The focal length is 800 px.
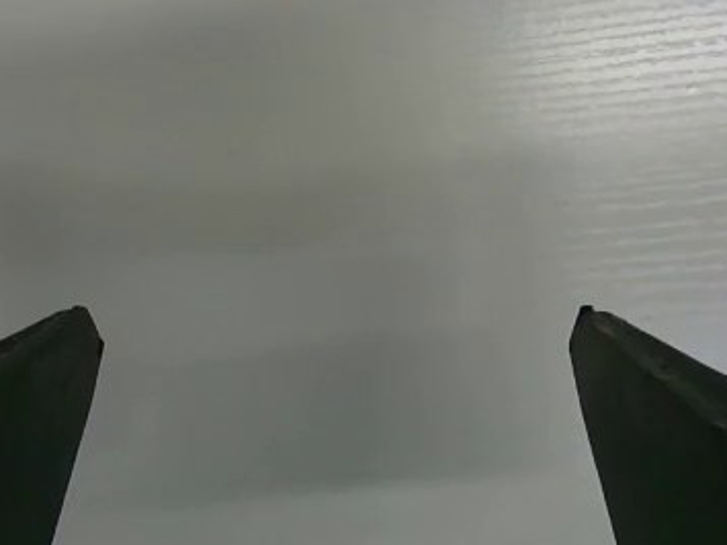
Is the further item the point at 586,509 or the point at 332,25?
the point at 586,509

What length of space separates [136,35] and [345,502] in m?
0.14

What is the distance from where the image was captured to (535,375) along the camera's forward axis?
221mm

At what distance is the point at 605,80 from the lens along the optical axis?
20.0 centimetres

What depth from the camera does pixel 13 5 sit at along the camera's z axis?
209 mm

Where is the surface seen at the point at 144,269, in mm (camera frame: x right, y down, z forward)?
(-61, -1, 223)

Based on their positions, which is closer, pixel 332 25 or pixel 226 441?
pixel 332 25

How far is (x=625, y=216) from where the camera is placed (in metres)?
0.21

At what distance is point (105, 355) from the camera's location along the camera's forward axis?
231mm

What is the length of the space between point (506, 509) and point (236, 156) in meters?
0.12

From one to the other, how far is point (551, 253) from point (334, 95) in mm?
71

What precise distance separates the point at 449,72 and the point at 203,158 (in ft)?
0.23

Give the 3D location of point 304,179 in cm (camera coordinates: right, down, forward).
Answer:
(-1.6, -2.5, 21.3)

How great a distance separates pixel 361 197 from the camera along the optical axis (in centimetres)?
21.3

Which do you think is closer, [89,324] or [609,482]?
[609,482]

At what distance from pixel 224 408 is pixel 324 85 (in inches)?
3.76

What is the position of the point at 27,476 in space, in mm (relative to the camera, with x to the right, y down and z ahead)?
(-50, 30, 121)

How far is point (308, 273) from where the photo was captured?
219 mm

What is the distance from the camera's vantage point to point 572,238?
8.30 inches

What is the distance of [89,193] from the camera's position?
0.721 ft

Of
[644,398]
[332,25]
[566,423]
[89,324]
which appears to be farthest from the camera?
[566,423]

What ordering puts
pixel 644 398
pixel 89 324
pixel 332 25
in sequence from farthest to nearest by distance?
pixel 332 25, pixel 89 324, pixel 644 398

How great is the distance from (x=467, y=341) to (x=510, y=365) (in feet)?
0.04
